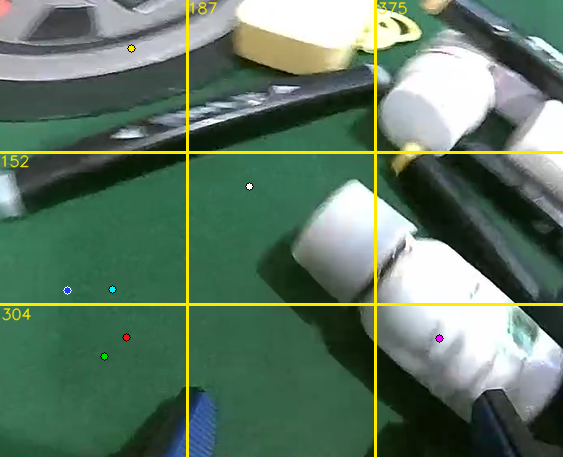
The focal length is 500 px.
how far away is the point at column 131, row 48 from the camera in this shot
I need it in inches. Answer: 7.4 in
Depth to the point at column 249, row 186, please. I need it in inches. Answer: 6.5 in
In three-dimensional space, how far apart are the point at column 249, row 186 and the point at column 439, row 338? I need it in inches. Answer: 3.2 in
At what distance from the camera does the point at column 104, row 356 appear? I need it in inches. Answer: 5.0 in
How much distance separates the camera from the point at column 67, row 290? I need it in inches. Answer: 5.3 in
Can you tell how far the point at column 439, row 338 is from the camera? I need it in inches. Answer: 4.6 in
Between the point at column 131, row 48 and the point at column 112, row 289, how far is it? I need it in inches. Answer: 4.0 in
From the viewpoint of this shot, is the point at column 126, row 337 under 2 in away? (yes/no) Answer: no
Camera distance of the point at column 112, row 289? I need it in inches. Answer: 5.4 in
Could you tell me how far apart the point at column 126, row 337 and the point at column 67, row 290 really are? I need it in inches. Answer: 0.9 in
